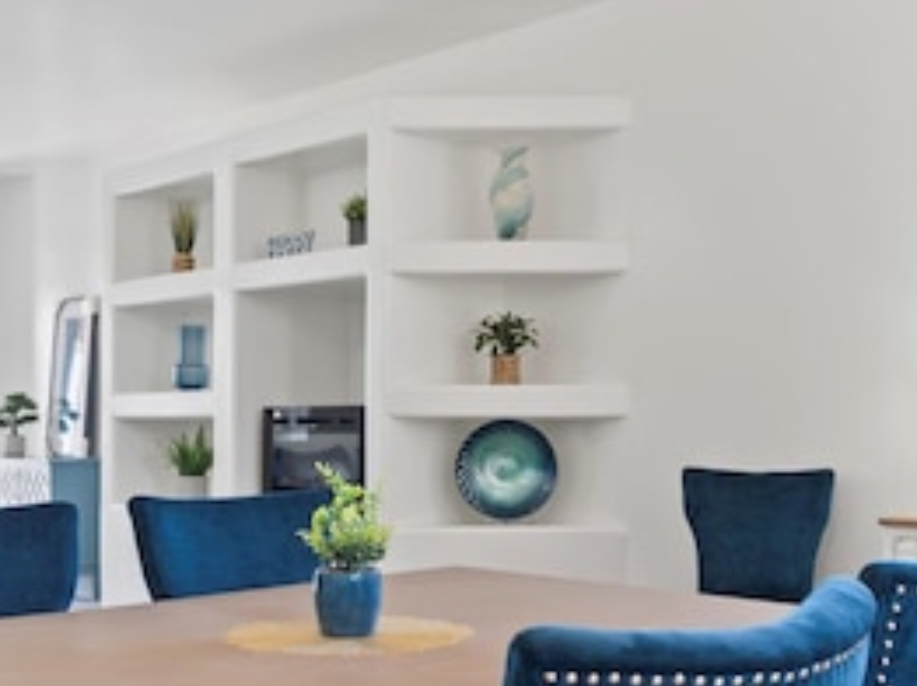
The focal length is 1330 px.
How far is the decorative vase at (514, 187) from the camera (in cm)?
516.0
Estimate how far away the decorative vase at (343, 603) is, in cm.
199.2
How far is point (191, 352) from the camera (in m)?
6.72
